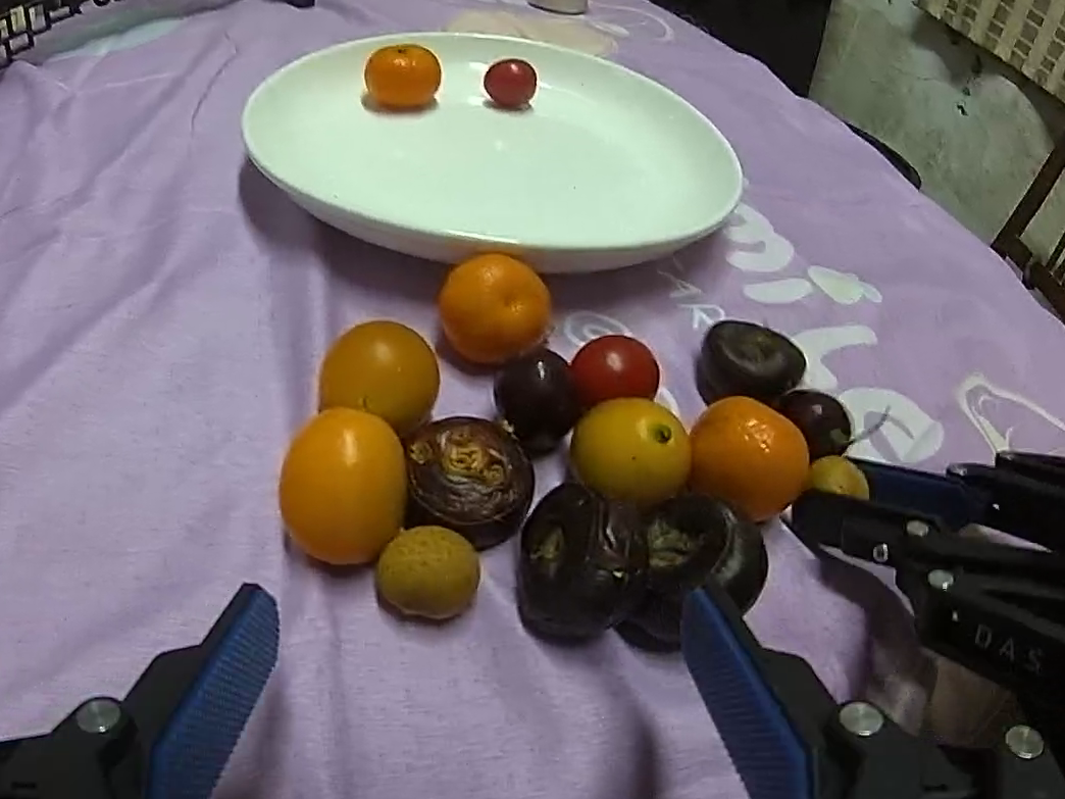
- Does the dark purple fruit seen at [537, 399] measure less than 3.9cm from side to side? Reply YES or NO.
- YES
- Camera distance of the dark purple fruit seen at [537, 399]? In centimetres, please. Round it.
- Approx. 19cm
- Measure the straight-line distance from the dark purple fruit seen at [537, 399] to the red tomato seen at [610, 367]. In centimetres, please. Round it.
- Approx. 3cm
